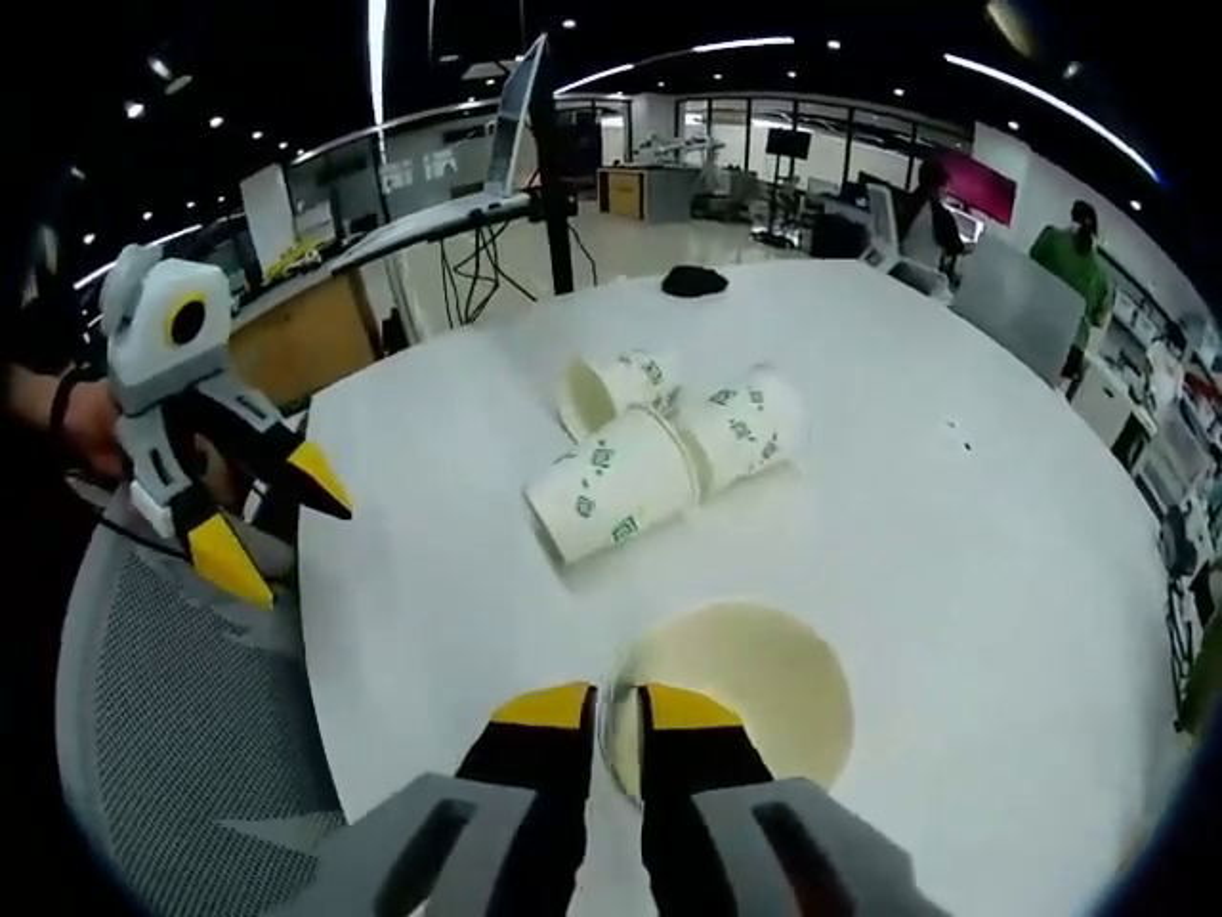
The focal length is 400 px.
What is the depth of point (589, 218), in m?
4.14
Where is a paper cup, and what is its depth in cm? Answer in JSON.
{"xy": [625, 478], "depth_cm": 21.1}
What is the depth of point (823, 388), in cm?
36.1
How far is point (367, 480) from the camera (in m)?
0.29
